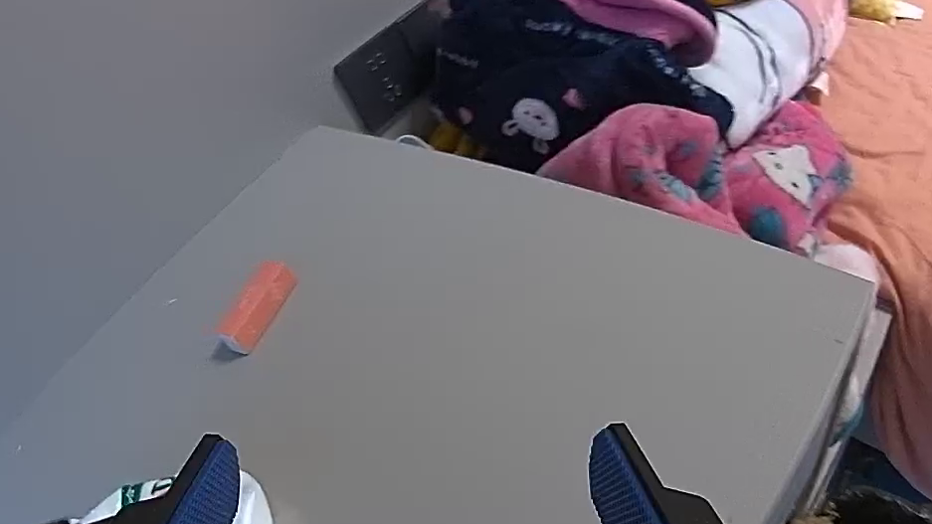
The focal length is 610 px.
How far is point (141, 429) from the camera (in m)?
0.383
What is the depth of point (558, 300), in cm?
31.3
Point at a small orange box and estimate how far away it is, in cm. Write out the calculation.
Location: (273, 282)
Opposite edges: (228, 348), (283, 264)
Size in pixels = √((283 - 228)² + (348 - 264)²) = 100 px
Real size ≈ 6.7 cm
Distance from the camera = focal length · real size / size in pixels = 610 · 6.7 / 100 = 40.9 cm
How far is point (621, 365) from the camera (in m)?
0.271
